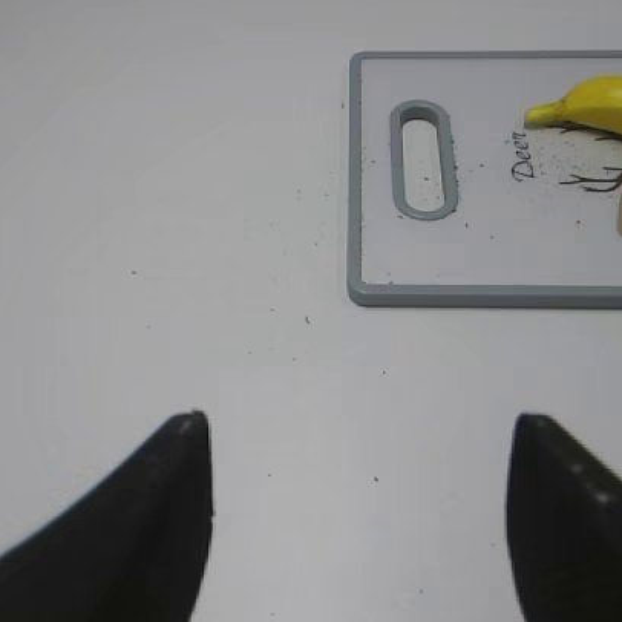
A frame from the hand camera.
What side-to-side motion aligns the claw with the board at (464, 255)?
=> Right by 6.5 cm.
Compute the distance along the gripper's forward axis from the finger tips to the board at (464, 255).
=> 31.0 cm.
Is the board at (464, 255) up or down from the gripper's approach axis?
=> Down.
